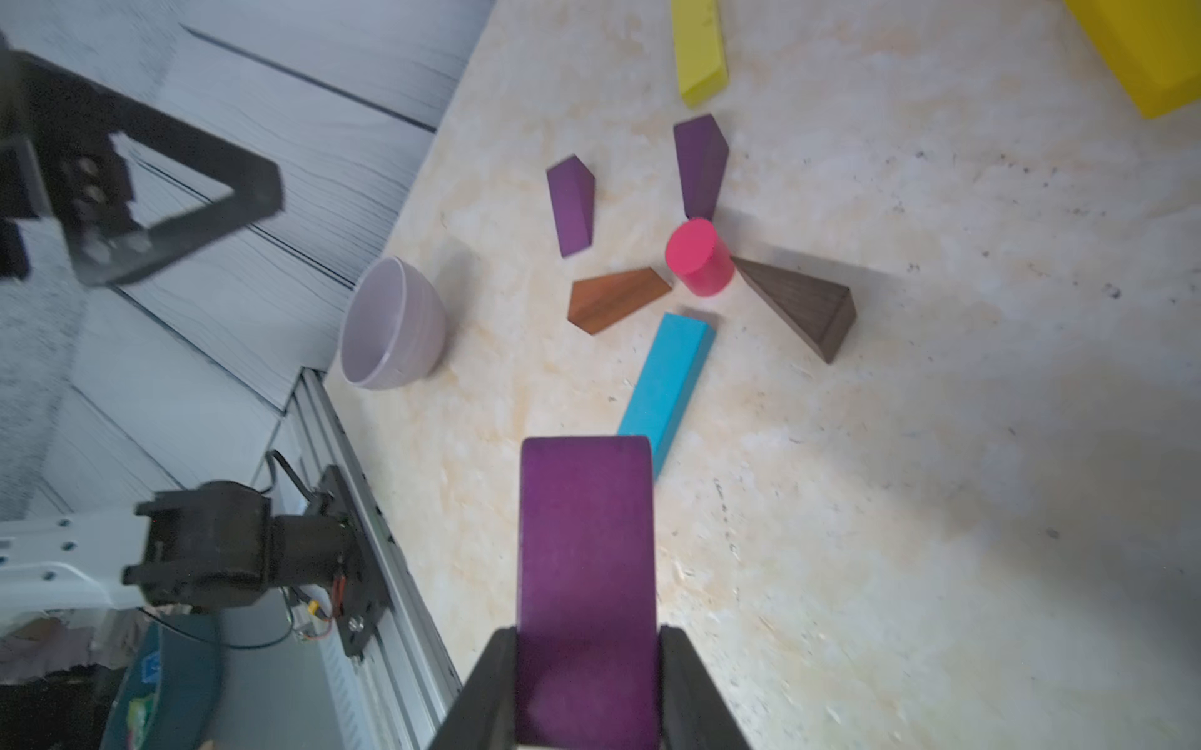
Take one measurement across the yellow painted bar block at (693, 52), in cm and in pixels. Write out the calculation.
True span ≈ 3.1 cm
Opposite edges: (676, 54), (723, 49)
Span in the image = sqrt((723 - 676)^2 + (54 - 49)^2) = 47 px
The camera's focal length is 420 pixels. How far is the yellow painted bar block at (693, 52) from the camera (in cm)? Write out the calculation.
Distance = focal length * true span / span in the image = 420 * 3.1 / 47 = 27.7 cm
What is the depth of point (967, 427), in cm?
16.7
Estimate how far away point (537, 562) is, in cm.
8.3
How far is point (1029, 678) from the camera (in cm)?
14.4
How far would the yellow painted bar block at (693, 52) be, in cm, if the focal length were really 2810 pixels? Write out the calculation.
Distance = focal length * true span / span in the image = 2810 * 3.1 / 47 = 185.3 cm
